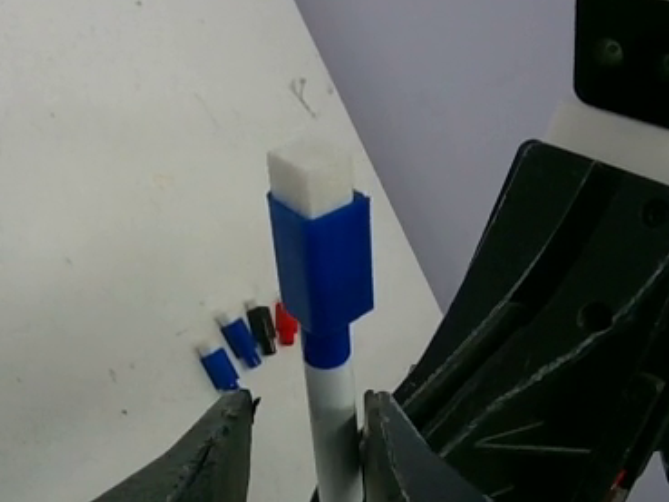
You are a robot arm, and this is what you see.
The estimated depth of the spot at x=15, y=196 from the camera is 36.9 centimetres.
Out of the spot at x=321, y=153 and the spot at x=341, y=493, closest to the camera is the spot at x=321, y=153.
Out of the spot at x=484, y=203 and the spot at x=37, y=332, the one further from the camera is the spot at x=484, y=203.
